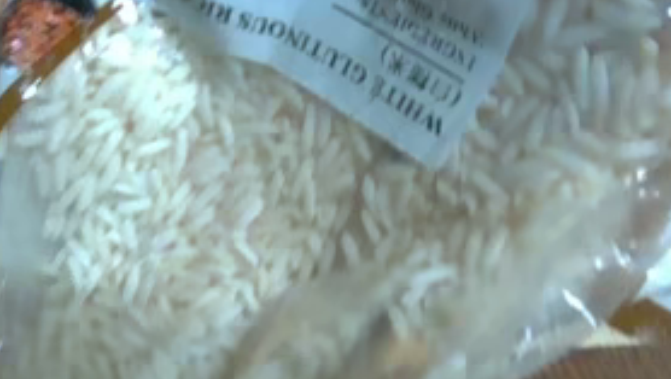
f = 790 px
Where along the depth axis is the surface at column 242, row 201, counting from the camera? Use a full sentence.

The camera is separated from the surface at column 242, row 201 by 10.8 cm.

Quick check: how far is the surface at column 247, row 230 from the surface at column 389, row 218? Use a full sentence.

Measured point to point, the surface at column 247, row 230 and the surface at column 389, row 218 are 2.0 cm apart.

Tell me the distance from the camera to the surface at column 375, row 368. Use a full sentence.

The camera depth at the surface at column 375, row 368 is 9.8 cm.

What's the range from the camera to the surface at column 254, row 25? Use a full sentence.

The estimated depth of the surface at column 254, row 25 from the camera is 10.1 cm.

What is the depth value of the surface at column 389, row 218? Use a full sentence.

The estimated depth of the surface at column 389, row 218 from the camera is 10.0 cm.

